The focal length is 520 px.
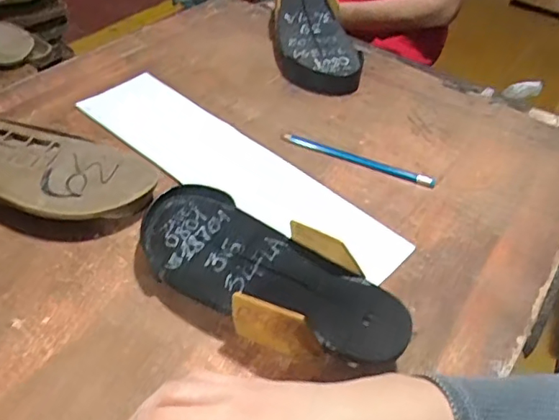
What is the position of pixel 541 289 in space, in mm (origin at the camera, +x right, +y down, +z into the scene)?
(236, 71, 468)

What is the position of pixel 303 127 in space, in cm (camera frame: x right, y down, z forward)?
(2.8, -9.5, 60.6)

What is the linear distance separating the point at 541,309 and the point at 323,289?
20.1 centimetres

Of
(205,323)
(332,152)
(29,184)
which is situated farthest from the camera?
(332,152)

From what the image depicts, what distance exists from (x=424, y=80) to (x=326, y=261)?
40.5 centimetres

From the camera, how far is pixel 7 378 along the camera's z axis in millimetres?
370

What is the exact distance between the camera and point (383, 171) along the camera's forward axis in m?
0.567

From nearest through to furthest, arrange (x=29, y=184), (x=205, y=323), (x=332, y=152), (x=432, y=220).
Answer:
1. (x=205, y=323)
2. (x=29, y=184)
3. (x=432, y=220)
4. (x=332, y=152)

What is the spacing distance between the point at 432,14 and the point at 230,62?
0.519 meters

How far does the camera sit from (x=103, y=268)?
44.5 cm

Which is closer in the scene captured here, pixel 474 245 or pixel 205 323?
pixel 205 323

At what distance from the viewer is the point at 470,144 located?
618mm

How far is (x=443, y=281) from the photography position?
46.7 cm

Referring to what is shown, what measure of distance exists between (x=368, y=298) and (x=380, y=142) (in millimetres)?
261

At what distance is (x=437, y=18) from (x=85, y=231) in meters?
0.846

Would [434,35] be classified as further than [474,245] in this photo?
Yes

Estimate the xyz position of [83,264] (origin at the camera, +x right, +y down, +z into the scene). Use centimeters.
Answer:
(-16.6, 4.6, 44.5)

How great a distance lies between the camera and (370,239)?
1.688ft

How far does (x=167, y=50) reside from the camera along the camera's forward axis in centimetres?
70.0

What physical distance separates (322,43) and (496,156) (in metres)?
0.273

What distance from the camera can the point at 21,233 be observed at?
46.4 centimetres

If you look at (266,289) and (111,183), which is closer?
(266,289)

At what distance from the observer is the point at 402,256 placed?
494 millimetres
